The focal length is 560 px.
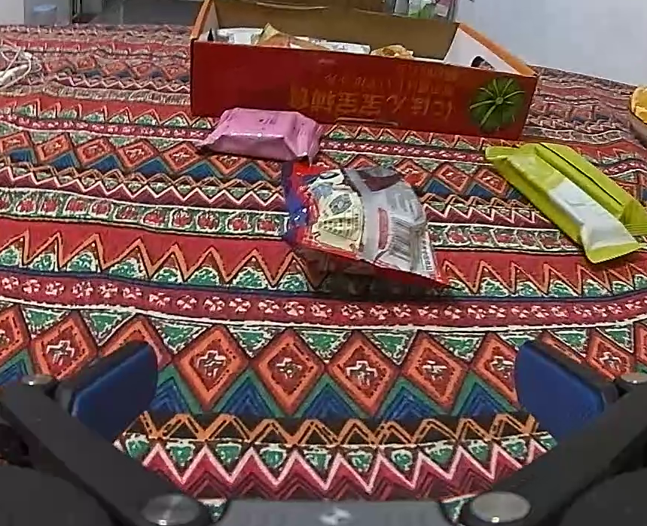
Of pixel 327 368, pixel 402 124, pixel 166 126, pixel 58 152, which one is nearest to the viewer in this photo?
pixel 327 368

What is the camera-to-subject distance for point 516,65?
1.754ft

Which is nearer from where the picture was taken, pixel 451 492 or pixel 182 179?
pixel 451 492

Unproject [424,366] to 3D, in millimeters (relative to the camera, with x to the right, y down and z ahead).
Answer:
(49, 51, 270)

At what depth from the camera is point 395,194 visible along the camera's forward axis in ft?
1.104

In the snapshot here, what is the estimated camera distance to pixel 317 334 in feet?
0.917

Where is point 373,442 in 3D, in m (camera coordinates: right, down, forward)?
(0.020, 0.076, 0.229)

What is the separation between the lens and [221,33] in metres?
0.587

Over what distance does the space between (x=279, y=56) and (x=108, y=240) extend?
0.756 feet

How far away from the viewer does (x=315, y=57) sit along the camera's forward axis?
1.497 ft

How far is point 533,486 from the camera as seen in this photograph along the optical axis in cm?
6.6

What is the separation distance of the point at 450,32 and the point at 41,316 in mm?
613

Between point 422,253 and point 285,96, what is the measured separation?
0.232 m

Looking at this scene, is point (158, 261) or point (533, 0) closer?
point (158, 261)

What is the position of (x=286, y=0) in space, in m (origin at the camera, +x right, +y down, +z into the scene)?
(-0.092, -0.625, 1.245)

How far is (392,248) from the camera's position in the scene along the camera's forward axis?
302 mm

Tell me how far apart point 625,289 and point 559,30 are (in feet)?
4.134

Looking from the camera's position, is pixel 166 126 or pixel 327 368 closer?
pixel 327 368

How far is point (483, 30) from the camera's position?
179.6 cm

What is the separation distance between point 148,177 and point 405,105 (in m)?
0.245

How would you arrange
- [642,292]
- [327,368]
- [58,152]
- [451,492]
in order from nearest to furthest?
1. [451,492]
2. [327,368]
3. [642,292]
4. [58,152]

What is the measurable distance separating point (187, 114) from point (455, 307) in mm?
301

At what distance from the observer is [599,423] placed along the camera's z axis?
80 mm
